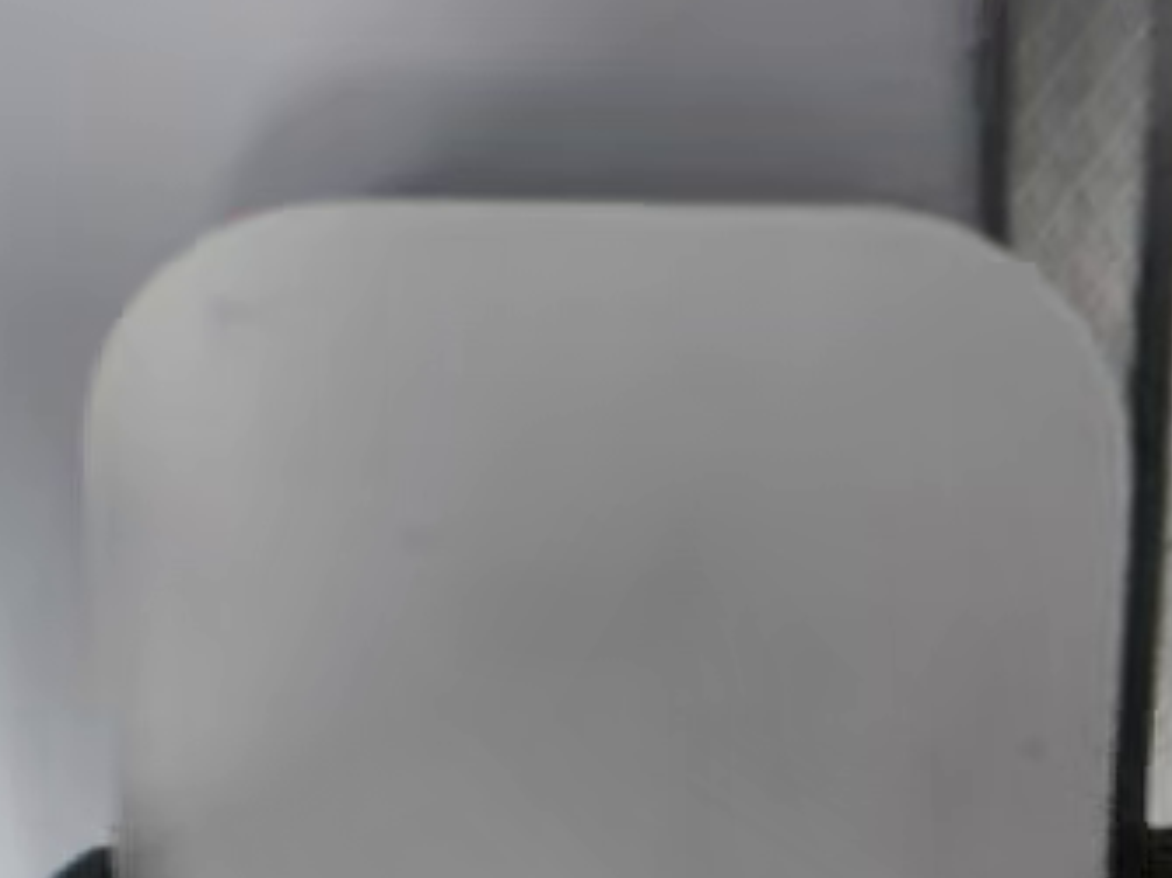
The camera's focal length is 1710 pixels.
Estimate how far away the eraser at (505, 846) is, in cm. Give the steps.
Real span: about 6.0 cm
Edges: (120, 846), (1103, 846)
Apparent span = 1103 - 120 = 983 px
Distance = focal length * real span / apparent span = 1710 * 6.0 / 983 = 10.4 cm
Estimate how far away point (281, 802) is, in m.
0.102
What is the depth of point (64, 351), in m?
0.129
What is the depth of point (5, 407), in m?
0.131
